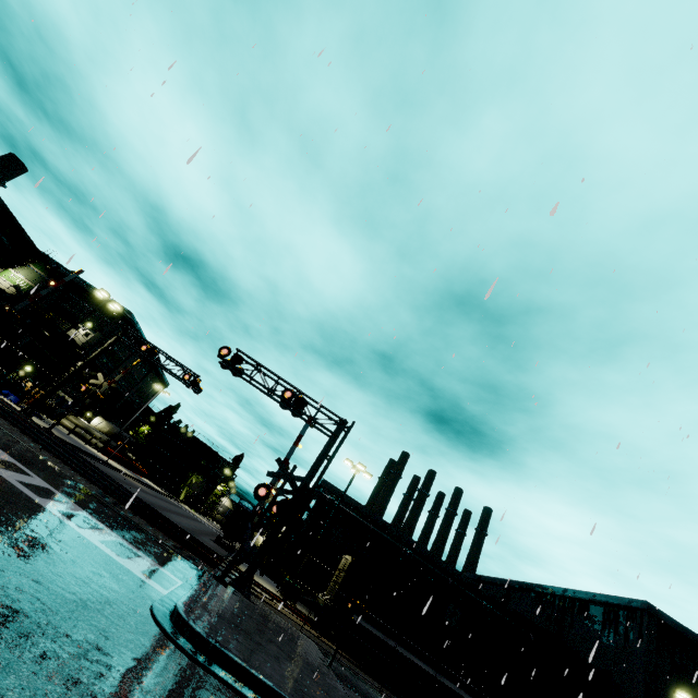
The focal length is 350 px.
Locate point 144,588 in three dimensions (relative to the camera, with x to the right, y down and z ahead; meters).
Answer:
(-4.73, 5.54, 8.08)

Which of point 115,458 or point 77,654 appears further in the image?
point 115,458

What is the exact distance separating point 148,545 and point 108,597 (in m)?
7.58

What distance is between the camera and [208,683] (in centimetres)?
578

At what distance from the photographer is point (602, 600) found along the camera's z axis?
35281 mm

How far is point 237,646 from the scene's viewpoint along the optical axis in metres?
7.48

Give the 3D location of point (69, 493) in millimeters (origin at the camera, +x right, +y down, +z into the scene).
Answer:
(-9731, 5027, 12141)

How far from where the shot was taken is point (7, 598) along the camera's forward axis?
433 cm

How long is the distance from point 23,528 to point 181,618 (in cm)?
350

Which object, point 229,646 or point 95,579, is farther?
point 229,646

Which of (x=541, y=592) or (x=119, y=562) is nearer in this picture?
(x=119, y=562)

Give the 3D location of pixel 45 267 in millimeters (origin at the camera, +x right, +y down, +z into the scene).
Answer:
(-39762, -10637, 45688)

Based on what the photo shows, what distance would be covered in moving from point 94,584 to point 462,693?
898 inches

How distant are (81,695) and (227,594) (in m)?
9.88

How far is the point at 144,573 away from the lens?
363 inches

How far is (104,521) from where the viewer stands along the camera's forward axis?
11625 mm

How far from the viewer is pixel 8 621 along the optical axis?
13.0 feet

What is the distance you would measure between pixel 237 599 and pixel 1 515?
873cm

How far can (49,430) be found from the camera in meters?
24.8

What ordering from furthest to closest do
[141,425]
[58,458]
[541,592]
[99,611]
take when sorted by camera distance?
[141,425] → [541,592] → [58,458] → [99,611]

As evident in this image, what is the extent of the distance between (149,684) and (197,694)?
100cm

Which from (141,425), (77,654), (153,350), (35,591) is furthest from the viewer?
(141,425)

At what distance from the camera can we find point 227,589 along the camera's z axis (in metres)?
13.1
